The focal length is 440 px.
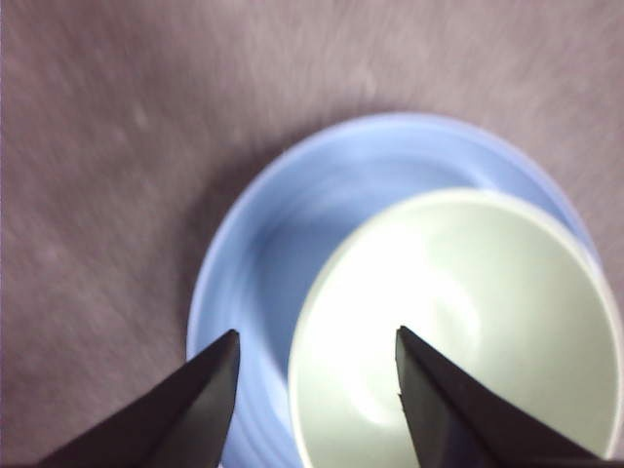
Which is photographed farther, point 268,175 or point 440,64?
point 440,64

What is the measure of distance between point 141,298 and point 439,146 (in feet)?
0.50

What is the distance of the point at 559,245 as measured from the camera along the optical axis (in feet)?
0.57

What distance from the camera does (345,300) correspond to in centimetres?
20.9

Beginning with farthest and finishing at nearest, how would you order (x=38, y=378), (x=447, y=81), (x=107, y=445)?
(x=447, y=81)
(x=38, y=378)
(x=107, y=445)

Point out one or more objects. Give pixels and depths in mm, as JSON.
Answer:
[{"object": "blue plate", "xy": [253, 284], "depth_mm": 197}, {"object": "green bowl", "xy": [459, 321], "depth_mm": 221}]

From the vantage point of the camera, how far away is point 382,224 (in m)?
0.18

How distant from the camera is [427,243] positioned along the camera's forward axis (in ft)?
0.70

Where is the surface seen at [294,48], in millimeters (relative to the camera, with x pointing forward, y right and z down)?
(219, -12, -92)

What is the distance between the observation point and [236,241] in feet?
0.61

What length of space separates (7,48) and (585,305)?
267 millimetres

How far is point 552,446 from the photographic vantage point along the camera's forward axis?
69 mm

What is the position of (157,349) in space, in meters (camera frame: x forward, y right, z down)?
(0.195, -0.071, 0.050)

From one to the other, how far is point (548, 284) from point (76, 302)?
0.20 meters

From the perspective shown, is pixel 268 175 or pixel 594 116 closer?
pixel 268 175

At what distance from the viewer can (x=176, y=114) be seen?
0.671 ft

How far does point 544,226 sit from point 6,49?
23.6cm

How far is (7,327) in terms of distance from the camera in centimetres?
18.3
